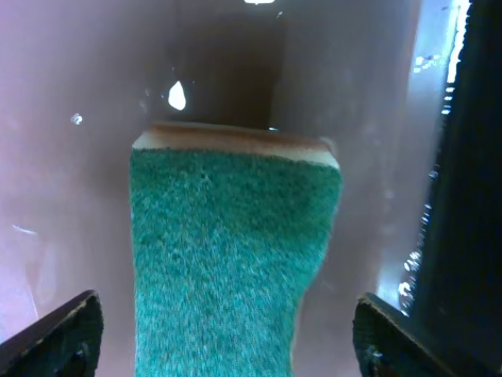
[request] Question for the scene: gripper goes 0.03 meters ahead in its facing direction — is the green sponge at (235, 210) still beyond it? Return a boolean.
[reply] False
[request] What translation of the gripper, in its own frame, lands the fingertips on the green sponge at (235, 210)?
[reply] 0.003 meters to the right, 0.024 meters up, 0.013 meters forward
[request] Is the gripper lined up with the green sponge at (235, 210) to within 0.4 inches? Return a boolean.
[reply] False
